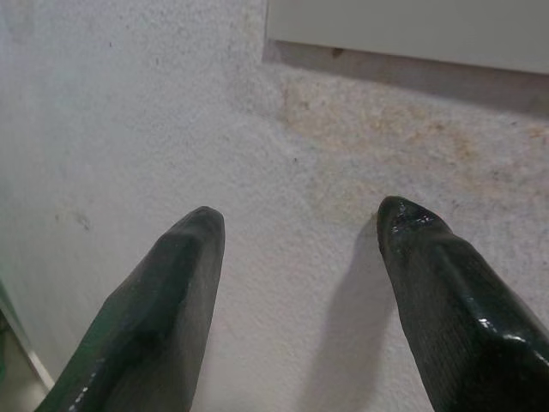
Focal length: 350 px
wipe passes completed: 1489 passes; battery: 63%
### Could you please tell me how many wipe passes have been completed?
1489 passes

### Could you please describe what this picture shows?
Two dark, shiny gripper fingers point toward a pale, textured surface with some brownish stains, and a plain light-grey panel is partly visible at the top right.

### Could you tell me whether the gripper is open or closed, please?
The gripper is open.

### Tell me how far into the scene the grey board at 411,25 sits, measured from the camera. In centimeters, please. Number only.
8.8

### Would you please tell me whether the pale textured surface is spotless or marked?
It is marked, with brownish stains and a few dark specks.

